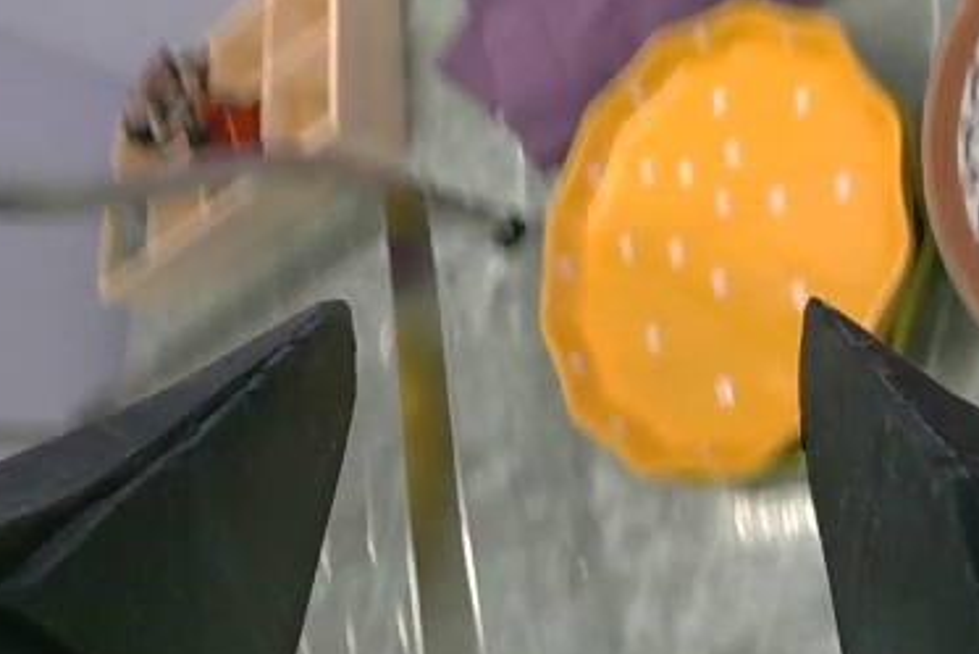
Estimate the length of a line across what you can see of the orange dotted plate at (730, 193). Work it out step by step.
True size ≈ 19.1 cm
Edge pixels: (581, 427), (852, 56)
Size in the image = √((852 − 581)² + (427 − 56)²) = 459 px
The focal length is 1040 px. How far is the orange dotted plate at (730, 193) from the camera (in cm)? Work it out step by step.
Distance from the camera = focal length × true size ÷ size in the image = 1040 × 19.1 ÷ 459 = 43.3 cm
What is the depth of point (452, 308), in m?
0.579
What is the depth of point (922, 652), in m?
0.088
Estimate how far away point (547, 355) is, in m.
0.519
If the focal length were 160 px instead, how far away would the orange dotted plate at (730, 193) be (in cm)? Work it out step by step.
Distance from the camera = focal length × true size ÷ size in the image = 160 × 19.1 ÷ 459 = 6.7 cm
